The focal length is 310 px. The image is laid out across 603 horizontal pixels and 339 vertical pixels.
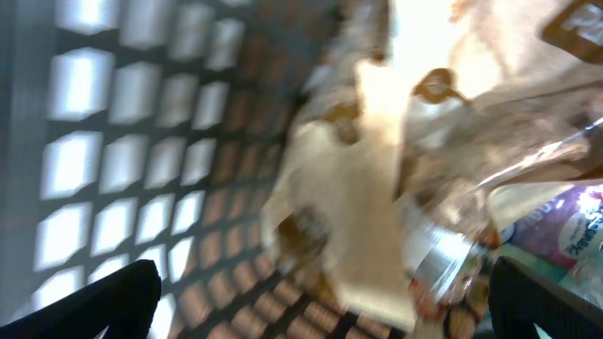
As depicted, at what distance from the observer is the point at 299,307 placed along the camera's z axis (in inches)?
8.33

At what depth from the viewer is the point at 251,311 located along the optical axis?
7.92 inches

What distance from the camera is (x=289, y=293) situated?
0.220m

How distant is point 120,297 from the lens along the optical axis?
0.255 ft

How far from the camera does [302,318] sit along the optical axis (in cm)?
20.4

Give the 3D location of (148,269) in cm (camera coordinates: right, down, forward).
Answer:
(-4.5, 2.9, 8.9)

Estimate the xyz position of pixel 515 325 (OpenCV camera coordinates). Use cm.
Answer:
(5.8, 4.2, 8.2)

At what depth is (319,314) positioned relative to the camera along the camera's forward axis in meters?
0.210

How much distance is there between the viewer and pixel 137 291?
85 millimetres

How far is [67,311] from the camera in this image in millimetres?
63

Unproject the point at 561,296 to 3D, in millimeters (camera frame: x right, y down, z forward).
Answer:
(57, 28, 67)

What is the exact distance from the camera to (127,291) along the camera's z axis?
0.264 ft
